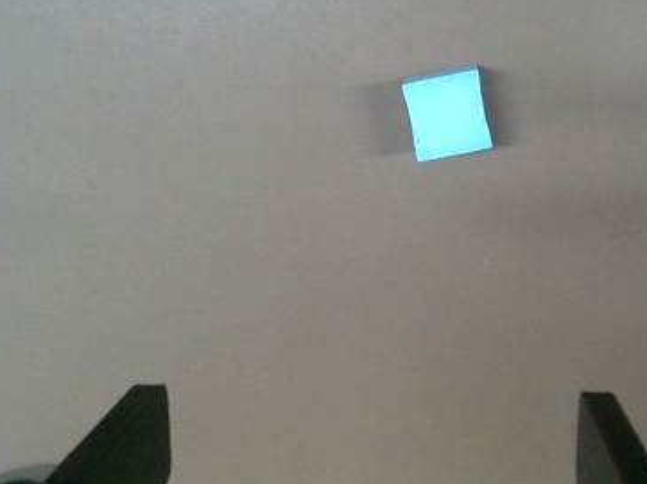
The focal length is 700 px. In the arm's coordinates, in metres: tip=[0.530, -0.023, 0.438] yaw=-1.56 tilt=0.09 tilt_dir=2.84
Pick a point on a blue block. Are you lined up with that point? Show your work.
Blue block: at (448, 115)
Going straight down, the gripper lands at: (418, 162)
Error right in the image ≈ 0.024 m
Error up in the image ≈ 0.036 m
Image right, in the arm's axes = (cos(yaw), sin(yaw)) = (cos(-1.56), sin(-1.56)) = (0.011, -1.000)
Image up, in the arm's axes = (-sin(yaw), cos(yaw)) = (1.000, 0.011)
Move = error right × image right + error up × image up = 0.024 × (0.011, -1.000) + 0.036 × (1.000, 0.011) = (0.036, -0.024) m
New position = tip + move = (0.530, -0.023) + (0.036, -0.024) = (0.566, -0.047) m
Distance to move = √(0.036² + (-0.024)²) = 0.043 m
Lined up (within 0.02 m)? 0.043 ≥ 0.02, so no
